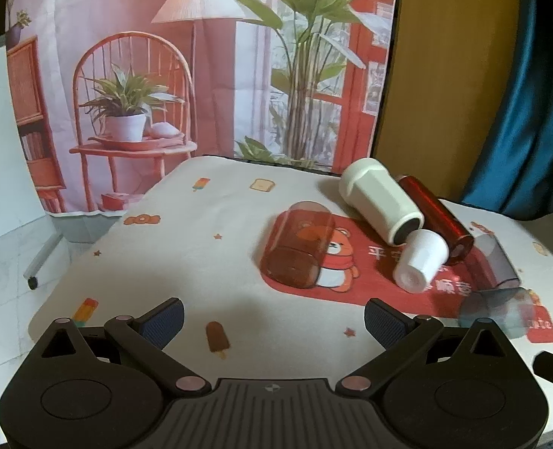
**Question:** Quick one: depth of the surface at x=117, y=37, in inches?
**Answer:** The surface at x=117, y=37 sits about 21.3 in away.

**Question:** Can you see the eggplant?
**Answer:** no

